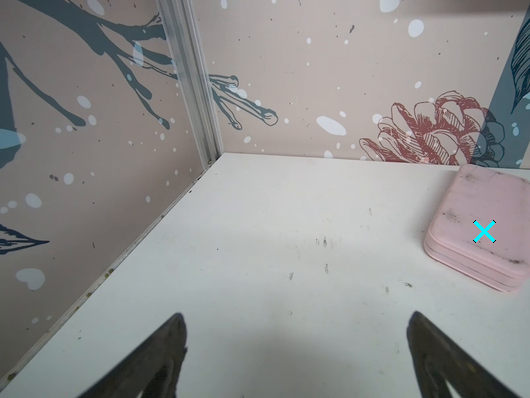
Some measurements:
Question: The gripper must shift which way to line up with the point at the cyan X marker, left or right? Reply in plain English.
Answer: Hmm, right.

